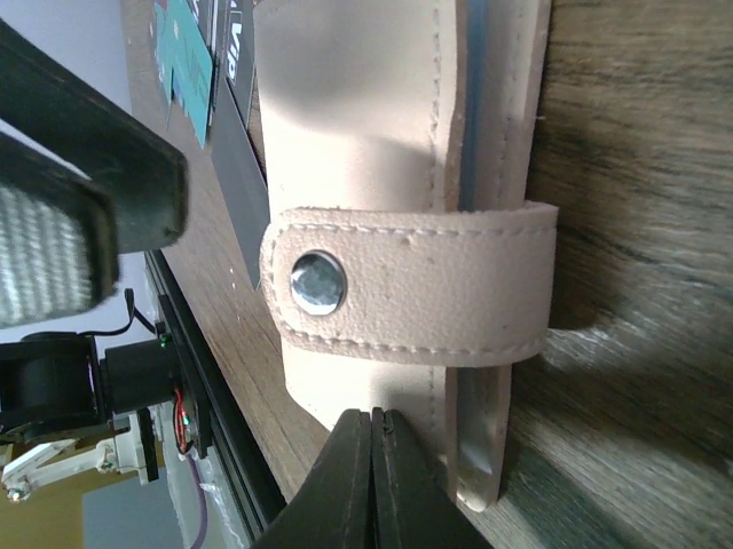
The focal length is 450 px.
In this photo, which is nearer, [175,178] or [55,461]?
[175,178]

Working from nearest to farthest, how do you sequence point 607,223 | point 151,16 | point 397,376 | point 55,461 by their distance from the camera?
point 607,223
point 397,376
point 151,16
point 55,461

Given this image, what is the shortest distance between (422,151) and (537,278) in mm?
25

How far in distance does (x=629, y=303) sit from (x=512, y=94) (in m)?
0.035

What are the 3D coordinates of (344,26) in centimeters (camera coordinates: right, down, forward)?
(-0.3, -4.3, 7.7)

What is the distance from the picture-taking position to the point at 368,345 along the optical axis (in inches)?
2.53

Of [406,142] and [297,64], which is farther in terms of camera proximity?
[297,64]

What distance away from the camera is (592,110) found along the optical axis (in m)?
0.062

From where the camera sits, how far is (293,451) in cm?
19.9

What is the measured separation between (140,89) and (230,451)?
1.246ft

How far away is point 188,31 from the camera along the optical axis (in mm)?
243

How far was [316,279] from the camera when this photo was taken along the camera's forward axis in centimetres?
6.6

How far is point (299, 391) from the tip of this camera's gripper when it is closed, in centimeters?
3.7

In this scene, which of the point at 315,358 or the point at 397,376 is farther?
the point at 315,358

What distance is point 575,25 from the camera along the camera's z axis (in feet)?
0.205

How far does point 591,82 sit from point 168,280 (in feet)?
1.521

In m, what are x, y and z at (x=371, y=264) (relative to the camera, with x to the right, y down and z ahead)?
(0.001, -0.001, 0.062)

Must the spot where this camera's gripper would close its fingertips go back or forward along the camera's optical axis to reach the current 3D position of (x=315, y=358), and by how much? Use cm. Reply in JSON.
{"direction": "forward", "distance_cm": 1.9}

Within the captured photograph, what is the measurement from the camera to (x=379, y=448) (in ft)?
0.250

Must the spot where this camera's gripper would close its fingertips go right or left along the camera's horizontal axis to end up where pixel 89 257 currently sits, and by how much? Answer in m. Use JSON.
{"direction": "left", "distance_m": 0.034}

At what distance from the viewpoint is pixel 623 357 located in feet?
0.208

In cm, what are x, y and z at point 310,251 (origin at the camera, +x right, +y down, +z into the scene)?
(-0.8, -0.3, 6.6)

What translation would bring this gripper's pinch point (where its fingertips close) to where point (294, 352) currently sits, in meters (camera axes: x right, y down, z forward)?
(-0.021, -0.012, 0.031)

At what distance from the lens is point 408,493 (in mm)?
60

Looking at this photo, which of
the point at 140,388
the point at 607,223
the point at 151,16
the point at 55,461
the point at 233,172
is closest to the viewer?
the point at 607,223
